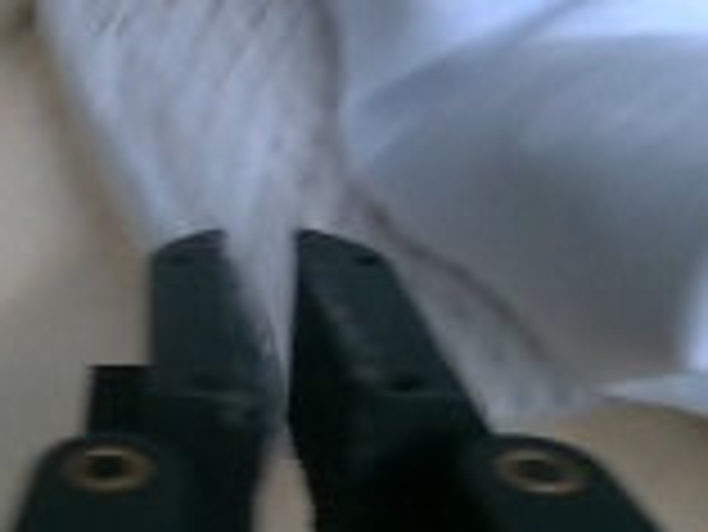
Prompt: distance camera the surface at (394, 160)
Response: I'd say 127 mm.

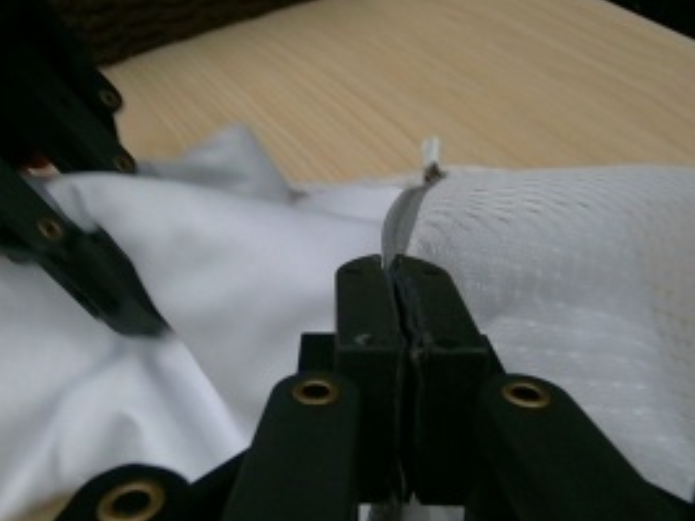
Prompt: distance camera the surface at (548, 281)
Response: I'd say 206 mm.

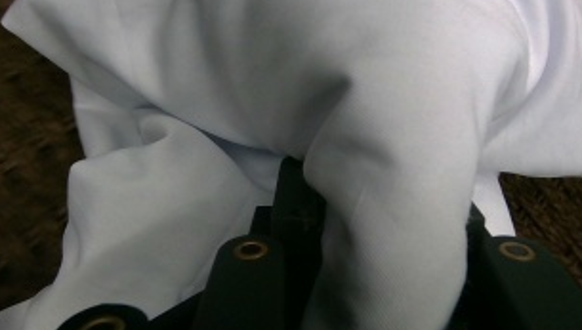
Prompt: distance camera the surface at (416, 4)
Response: I'd say 70 mm.

